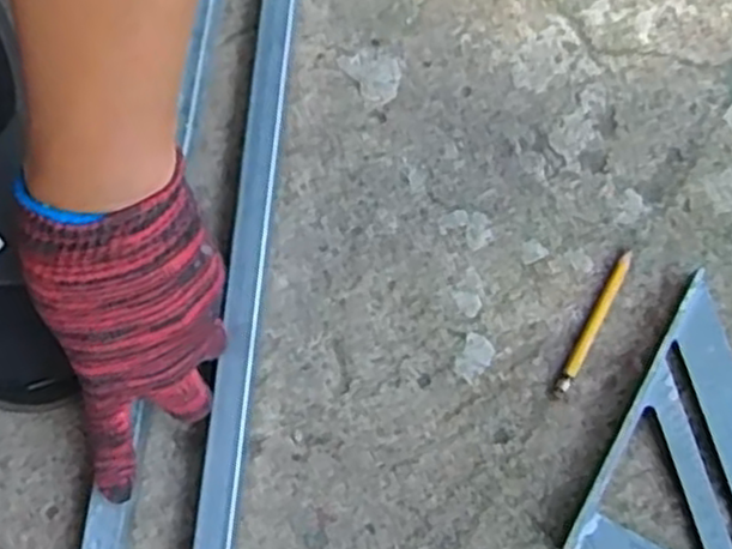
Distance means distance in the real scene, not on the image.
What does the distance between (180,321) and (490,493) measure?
0.197 metres

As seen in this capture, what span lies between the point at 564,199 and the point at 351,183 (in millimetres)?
131

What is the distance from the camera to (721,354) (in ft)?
1.565

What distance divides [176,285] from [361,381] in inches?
5.12

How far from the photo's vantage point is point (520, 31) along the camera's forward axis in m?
0.550

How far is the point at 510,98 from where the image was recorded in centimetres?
54.0

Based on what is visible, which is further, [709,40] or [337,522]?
[709,40]

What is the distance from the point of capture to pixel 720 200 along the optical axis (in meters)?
0.512

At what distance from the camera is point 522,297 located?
0.506m

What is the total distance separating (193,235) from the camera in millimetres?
424

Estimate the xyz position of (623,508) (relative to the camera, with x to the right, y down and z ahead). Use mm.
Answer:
(146, 132, 471)

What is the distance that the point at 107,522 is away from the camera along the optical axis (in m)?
0.469

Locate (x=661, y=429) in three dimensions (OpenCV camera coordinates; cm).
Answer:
(16.8, 8.8, 47.3)

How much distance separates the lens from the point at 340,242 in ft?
1.712

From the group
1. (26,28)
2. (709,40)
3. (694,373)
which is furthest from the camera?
(709,40)

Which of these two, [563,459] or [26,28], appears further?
[563,459]

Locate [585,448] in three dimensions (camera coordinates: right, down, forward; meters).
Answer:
(0.126, 0.100, 0.480)

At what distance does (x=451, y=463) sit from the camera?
0.484m

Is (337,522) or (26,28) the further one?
(337,522)

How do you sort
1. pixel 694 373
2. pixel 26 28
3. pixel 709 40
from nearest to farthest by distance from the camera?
pixel 26 28, pixel 694 373, pixel 709 40

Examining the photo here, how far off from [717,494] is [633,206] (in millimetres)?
175

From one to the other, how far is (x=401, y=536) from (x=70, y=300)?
0.716ft

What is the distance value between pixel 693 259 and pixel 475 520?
20.2 cm
